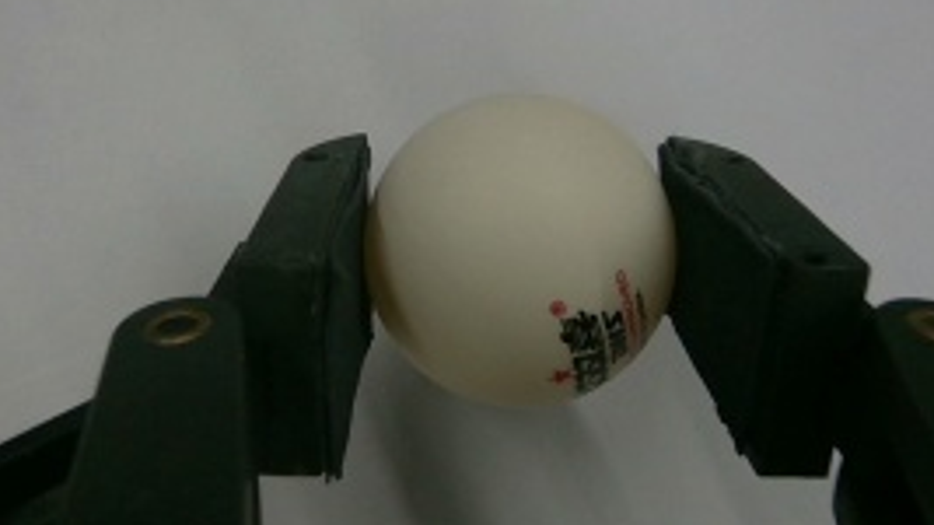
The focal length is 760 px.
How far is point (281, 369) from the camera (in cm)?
6.8
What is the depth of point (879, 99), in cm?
16.1
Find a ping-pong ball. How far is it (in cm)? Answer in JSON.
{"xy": [519, 215], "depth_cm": 7.1}
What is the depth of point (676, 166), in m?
0.086
